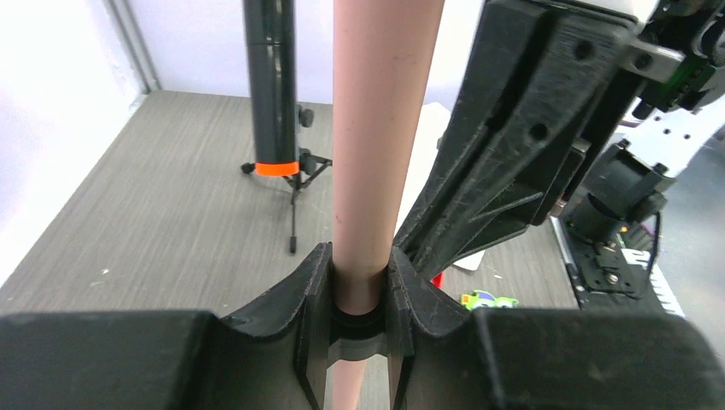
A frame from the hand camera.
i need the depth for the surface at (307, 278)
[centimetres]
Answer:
The surface at (307, 278) sits about 10.4 cm away.
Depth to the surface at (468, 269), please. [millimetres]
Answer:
It's 486 mm away.
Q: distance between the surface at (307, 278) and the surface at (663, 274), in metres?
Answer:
~0.588 m
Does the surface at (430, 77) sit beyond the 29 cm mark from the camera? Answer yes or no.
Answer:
Yes.
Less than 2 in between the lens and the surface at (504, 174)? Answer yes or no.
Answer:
No.
